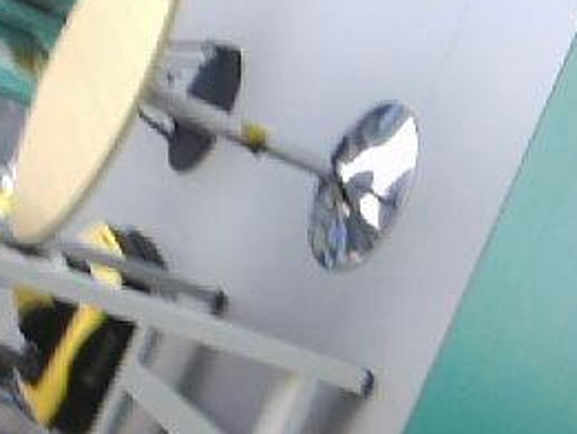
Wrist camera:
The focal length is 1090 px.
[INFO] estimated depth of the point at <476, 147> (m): 2.4
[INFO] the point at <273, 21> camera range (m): 3.7
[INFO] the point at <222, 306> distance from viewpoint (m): 3.2
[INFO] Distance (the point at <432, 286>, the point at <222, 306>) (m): 1.0
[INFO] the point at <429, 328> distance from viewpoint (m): 2.3
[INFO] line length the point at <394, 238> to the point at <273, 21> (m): 1.4
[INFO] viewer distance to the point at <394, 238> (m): 2.6
